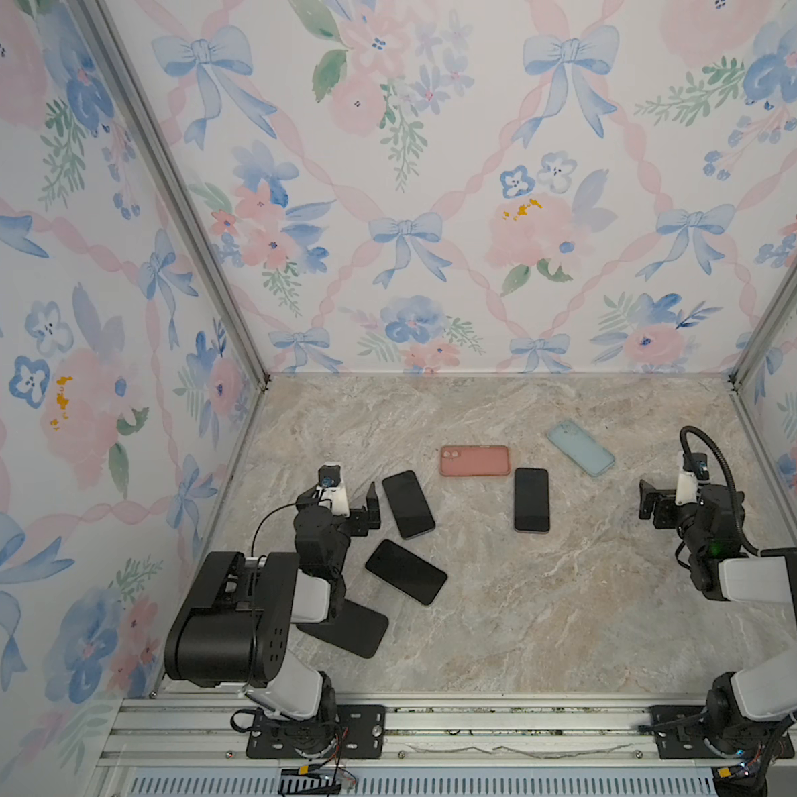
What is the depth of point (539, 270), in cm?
104.9
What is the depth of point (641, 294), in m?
1.10
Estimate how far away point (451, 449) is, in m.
1.09
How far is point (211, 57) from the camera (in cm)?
76.0
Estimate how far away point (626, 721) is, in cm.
77.4
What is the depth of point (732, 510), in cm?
69.8
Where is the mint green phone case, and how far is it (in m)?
(594, 458), 1.090 m
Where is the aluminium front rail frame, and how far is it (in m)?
(554, 740), 0.761 m
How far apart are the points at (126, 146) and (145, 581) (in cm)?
70.4
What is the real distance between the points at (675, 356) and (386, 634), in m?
0.91
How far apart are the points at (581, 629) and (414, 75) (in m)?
0.94
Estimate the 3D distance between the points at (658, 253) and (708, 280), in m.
0.14
